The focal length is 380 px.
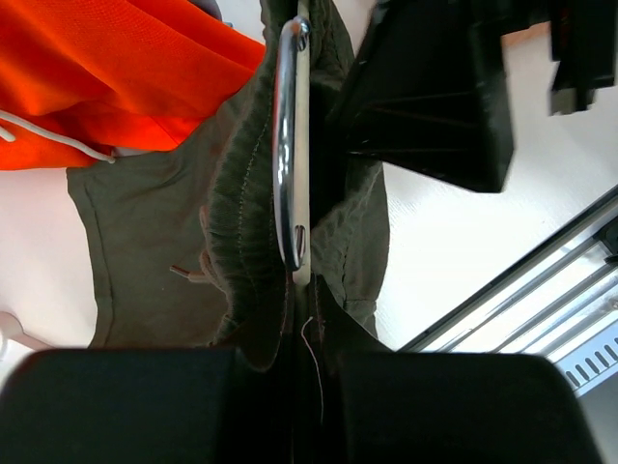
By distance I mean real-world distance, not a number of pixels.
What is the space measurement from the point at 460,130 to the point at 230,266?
106 mm

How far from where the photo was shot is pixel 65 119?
0.338 metres

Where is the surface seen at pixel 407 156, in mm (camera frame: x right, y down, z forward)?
(36, -30, 140)

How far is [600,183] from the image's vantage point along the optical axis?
372 mm

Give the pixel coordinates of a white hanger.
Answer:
[293, 145]

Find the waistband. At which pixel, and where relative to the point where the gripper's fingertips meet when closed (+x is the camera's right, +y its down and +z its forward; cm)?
(232,222), offset (-3.2, -2.5, 1.5)

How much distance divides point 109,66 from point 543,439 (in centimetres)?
27.8

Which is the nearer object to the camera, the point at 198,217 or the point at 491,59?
the point at 491,59

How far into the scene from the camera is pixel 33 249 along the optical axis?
1.507 feet

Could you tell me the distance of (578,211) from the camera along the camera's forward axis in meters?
0.374

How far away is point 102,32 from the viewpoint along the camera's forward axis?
20.7cm

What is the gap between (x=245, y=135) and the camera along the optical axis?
160 millimetres

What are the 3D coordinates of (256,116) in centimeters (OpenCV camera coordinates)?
(-2.3, -5.0, 16.0)

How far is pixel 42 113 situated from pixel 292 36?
0.821 feet

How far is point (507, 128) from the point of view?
114 mm

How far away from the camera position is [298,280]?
12.7 cm

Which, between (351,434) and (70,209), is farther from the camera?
(70,209)

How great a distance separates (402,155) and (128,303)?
40.0cm

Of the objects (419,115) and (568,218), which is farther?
(568,218)
